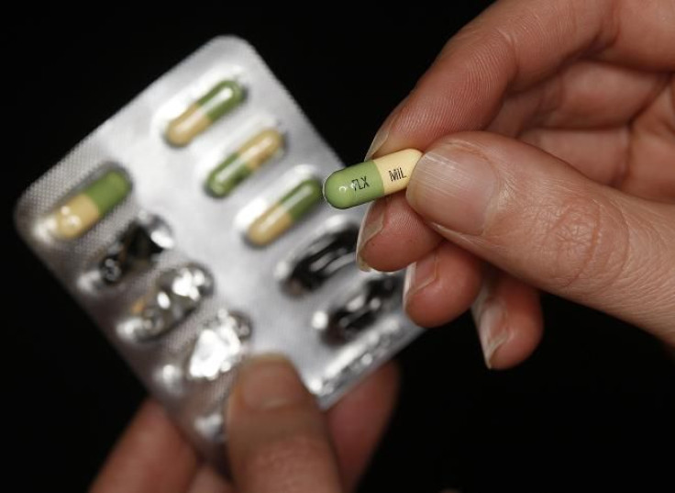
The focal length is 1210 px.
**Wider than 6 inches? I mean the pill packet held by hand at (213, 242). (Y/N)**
N

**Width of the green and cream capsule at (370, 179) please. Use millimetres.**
Just about 6 millimetres.

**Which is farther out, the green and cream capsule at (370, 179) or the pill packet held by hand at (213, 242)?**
The pill packet held by hand is farther.

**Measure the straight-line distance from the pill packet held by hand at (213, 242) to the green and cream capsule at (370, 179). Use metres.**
They're about 0.069 metres apart.

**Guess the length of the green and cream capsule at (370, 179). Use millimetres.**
Approximately 18 millimetres.

